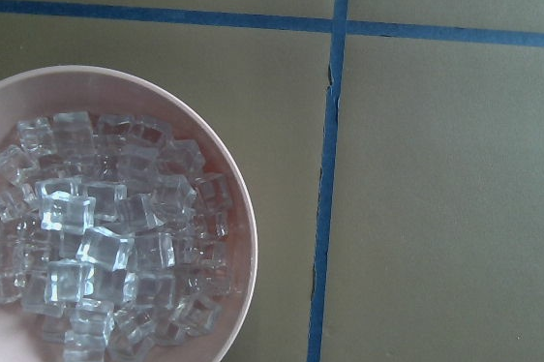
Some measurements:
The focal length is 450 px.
If the camera pans left, does the ice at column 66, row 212 leave the frame later or earlier than whatever is at the centre right now?
Answer:
Later.
For someone facing the lens head-on, which arm, right or left, would have to reach across their body to touch the ice?
Answer:
Left.
